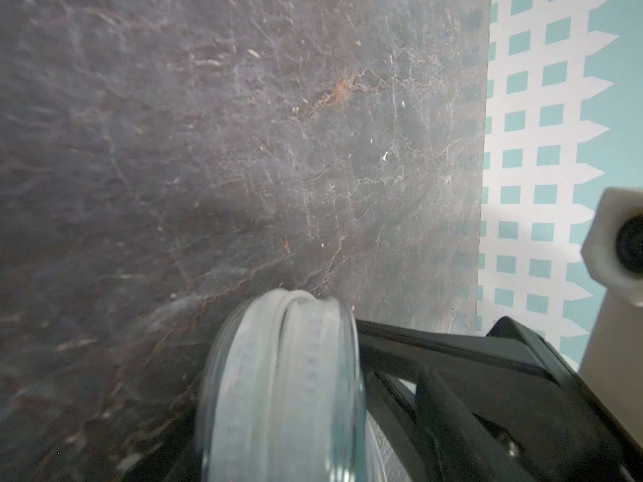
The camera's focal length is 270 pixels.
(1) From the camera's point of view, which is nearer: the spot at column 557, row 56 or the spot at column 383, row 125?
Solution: The spot at column 383, row 125, I think.
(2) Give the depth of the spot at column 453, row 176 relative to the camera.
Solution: Its depth is about 316 millimeters.
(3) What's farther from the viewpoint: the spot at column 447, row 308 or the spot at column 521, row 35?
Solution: The spot at column 521, row 35 is further.
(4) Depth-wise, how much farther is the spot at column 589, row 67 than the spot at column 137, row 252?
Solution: 325 millimeters, approximately.
